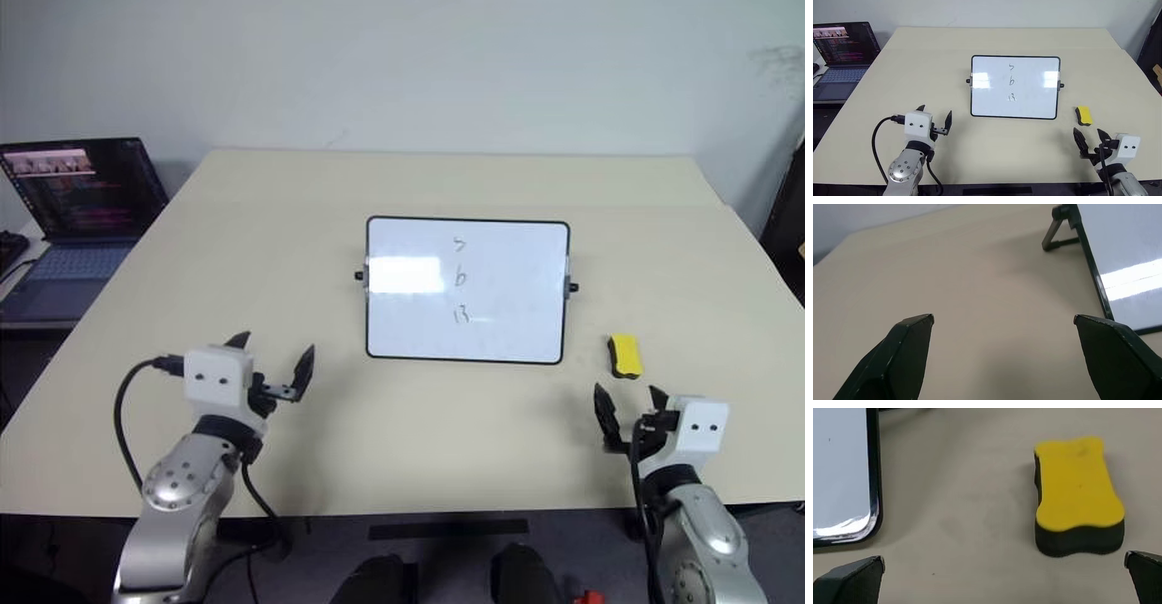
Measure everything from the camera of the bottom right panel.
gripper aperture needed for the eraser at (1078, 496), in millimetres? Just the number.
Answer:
33
